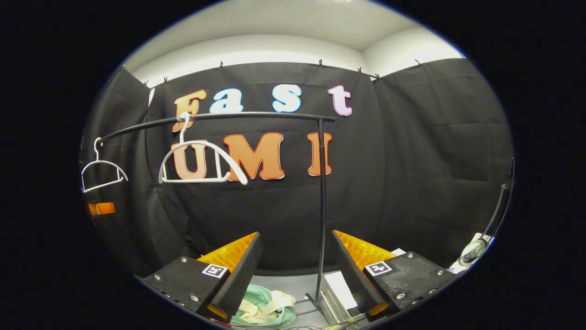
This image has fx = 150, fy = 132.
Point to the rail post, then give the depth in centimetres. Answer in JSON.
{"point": [322, 201], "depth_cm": 47}

